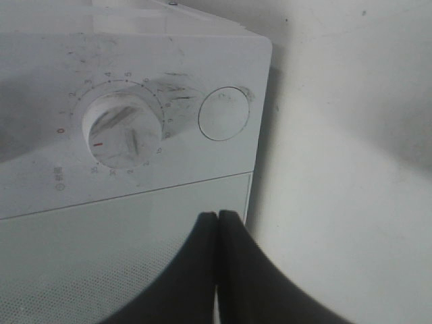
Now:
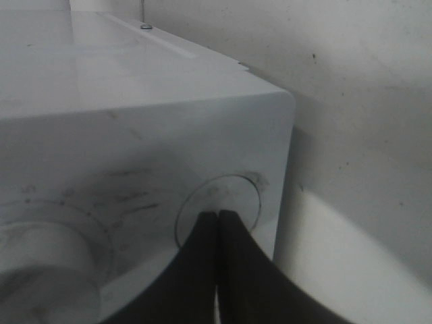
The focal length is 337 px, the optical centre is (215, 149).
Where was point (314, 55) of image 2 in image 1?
[286, 20]
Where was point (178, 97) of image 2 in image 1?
[204, 34]
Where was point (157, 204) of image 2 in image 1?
[189, 97]
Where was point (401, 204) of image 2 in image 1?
[328, 103]
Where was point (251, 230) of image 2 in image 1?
[243, 127]
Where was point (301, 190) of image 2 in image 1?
[277, 110]
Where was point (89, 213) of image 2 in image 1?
[154, 95]
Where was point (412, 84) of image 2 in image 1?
[334, 32]
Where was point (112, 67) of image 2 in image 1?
[162, 21]
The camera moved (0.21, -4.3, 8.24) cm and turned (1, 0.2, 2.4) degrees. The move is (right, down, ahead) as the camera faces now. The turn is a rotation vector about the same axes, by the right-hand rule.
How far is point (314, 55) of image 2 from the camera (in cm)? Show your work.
Same point in image 1: (286, 20)
Lens distortion: small
With the camera's turn undone = (286, 20) rotated by (-1, -0.2, -2.4) degrees = (279, 24)
Shift in x = 279 - 314 = -35 px
Pixels from centre = 279 - 215 = 64 px
Depth = (focal length · move right - pixels from centre · move ahead) / shift = (337 · 0.21 - 64 · 8.24) / (-35) = (70.77 - 527.36) / (-35) = -456.59 / (-35) = 13.0 cm
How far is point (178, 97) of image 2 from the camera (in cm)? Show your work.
Same point in image 1: (204, 34)
Lens distortion: small
With the camera's turn undone = (204, 34) rotated by (-1, -0.2, -2.4) degrees = (198, 41)
Shift in y = 41 - 97 = -56 px
Pixels from centre = 41 - 149 = -108 px
Depth = (focal length · move down - pixels from centre · move ahead) / shift = (337 · (-4.3) - (-108) · 8.24) / (-56) = (-1449.1 - (-889.92)) / (-56) = -559.18 / (-56) = 10.0 cm
